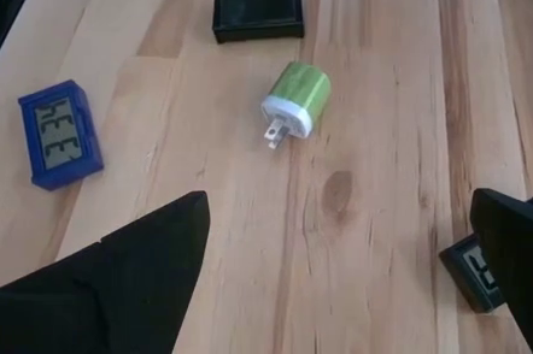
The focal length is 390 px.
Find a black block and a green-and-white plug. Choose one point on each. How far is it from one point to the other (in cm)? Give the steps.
Black block: pixel (258, 13), depth ≈ 26.8 cm
Green-and-white plug: pixel (294, 99), depth ≈ 22.3 cm
Gap in the image plane ≈ 6.9 cm
Depth gap = 26.8 − 22.3 = 4.5 cm
Straight-line distance = √(gap in the image plane² + depth gap²) = √(6.9² + 4.5²) = 8.2 cm
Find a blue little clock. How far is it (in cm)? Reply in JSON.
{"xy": [60, 131], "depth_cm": 23.8}
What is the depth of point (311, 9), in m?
0.29
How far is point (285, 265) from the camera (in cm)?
21.4
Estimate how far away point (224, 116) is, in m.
0.25
